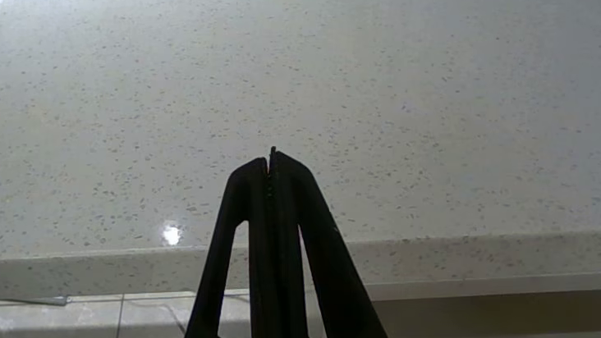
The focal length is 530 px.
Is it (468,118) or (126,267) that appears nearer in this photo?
(126,267)

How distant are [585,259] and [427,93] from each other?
0.143m

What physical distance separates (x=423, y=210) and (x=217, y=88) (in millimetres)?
179

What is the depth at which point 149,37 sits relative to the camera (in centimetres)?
45.2

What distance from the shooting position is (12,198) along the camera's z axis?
0.299 m

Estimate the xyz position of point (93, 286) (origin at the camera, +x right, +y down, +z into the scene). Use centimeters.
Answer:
(-11.9, 6.8, 28.9)

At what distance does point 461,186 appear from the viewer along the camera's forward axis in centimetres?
31.1

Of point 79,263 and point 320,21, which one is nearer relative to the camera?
point 79,263

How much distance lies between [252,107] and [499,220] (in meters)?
0.173

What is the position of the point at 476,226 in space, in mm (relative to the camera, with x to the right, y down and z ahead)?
(92, 30, 293)

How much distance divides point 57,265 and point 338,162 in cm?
17.3

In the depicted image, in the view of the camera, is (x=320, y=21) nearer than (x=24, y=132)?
No

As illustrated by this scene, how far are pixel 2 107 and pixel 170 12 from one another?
7.19 inches

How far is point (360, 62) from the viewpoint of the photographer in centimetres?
41.6

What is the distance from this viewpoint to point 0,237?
275 millimetres

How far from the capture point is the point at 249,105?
37.4 centimetres

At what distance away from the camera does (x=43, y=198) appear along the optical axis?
30.0 cm

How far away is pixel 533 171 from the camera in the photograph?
323 mm

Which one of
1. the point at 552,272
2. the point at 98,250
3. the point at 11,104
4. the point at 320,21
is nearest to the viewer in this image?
the point at 98,250

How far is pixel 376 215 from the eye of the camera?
0.292 meters

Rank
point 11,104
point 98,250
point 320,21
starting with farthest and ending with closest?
point 320,21 → point 11,104 → point 98,250

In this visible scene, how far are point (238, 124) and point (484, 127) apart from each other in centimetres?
15.7

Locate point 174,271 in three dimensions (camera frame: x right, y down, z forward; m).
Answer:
(-0.071, 0.057, 0.288)
